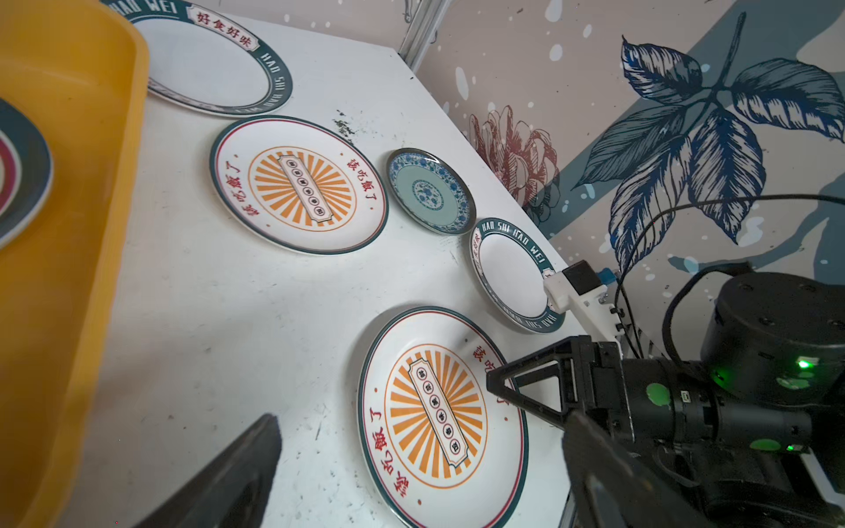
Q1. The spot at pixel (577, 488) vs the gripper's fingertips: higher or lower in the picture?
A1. lower

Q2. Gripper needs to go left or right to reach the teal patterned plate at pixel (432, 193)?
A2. right

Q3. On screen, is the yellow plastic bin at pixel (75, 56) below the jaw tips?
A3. no

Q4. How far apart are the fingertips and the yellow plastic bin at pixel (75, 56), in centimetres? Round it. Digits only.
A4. 37

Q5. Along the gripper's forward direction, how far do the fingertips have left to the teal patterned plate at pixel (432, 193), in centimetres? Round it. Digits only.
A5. 38

